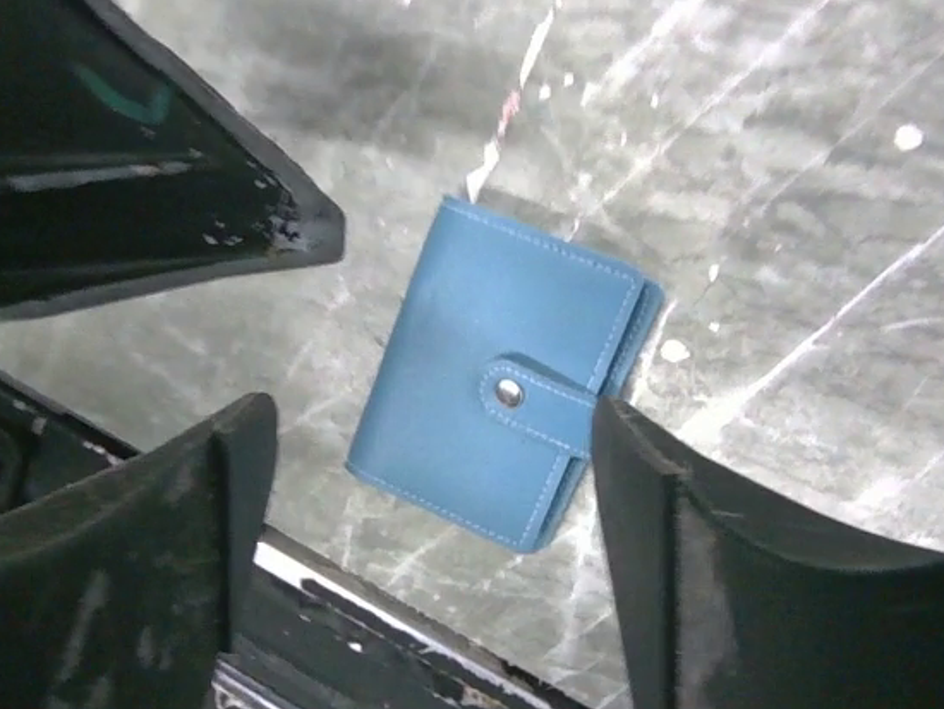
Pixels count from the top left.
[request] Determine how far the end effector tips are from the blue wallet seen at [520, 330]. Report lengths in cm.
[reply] 10.0
